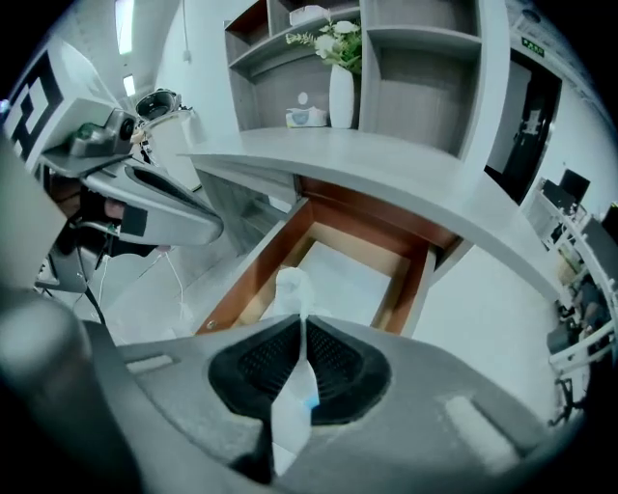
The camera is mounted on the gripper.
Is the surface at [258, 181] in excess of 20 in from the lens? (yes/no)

No

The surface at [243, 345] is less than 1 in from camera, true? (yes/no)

No

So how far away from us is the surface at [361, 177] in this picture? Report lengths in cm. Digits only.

8.7

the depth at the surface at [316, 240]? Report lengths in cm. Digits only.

23.2

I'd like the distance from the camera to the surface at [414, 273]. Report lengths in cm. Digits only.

14.7

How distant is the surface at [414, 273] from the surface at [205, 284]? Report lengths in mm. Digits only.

1087

